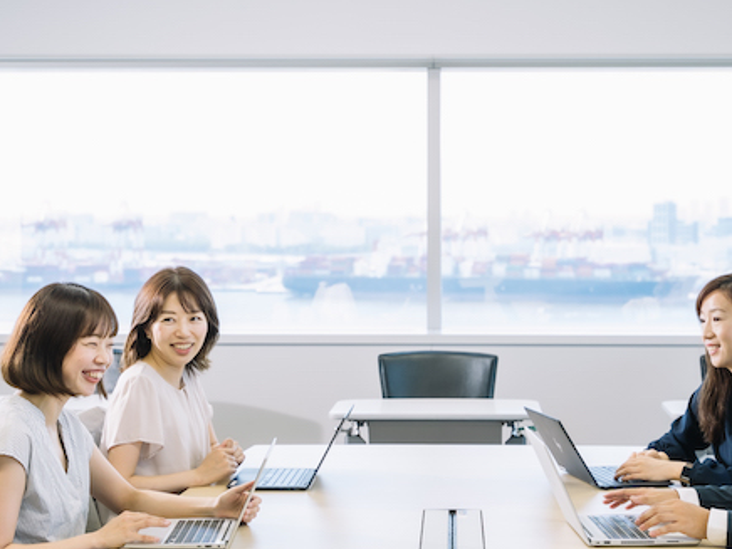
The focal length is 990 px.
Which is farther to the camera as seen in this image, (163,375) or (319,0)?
(319,0)

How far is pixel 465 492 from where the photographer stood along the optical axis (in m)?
2.69

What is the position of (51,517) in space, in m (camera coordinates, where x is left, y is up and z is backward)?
(0.69, -0.53, -2.27)

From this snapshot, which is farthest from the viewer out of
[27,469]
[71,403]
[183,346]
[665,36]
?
[665,36]

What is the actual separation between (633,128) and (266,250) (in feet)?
6.81

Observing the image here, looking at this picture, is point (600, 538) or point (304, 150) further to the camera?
point (304, 150)

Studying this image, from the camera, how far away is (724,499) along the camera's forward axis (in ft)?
8.15

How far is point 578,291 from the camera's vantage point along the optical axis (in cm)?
524

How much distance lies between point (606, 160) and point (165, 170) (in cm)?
237

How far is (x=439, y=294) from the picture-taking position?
17.3ft

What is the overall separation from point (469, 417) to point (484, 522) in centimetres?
134

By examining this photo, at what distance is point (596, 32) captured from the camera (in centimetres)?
498

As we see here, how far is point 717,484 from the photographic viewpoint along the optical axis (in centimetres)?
273

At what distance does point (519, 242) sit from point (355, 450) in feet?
7.60

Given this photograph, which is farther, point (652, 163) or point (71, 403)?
point (652, 163)

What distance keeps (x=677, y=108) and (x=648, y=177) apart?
395 millimetres

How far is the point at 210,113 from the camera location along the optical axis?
5303mm

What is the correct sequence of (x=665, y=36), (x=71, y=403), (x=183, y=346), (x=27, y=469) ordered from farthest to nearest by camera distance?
(x=665, y=36), (x=71, y=403), (x=183, y=346), (x=27, y=469)

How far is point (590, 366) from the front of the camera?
5.09 m

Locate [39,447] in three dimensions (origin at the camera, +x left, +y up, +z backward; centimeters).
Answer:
(71, -38, -224)

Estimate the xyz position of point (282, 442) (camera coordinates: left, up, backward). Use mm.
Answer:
(425, -866, -5209)

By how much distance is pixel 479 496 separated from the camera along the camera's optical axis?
8.72 ft

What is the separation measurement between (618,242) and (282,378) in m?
1.92
